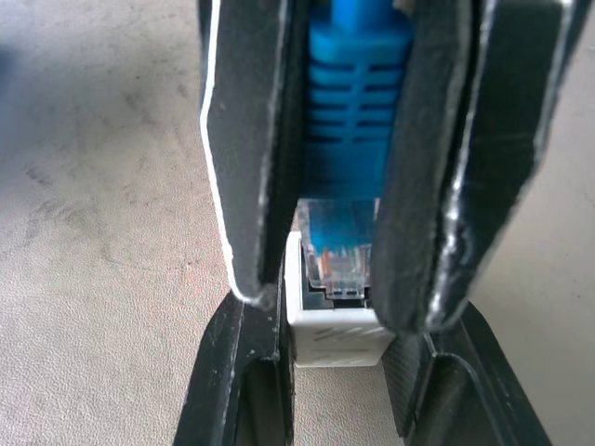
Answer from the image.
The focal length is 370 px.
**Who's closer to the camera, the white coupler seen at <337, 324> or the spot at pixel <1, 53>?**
the white coupler seen at <337, 324>

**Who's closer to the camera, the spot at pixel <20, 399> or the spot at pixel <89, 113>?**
the spot at pixel <20, 399>

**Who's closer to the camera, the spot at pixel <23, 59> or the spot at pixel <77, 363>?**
the spot at pixel <77, 363>

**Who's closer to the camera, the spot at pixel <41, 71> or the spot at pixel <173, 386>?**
the spot at pixel <173, 386>

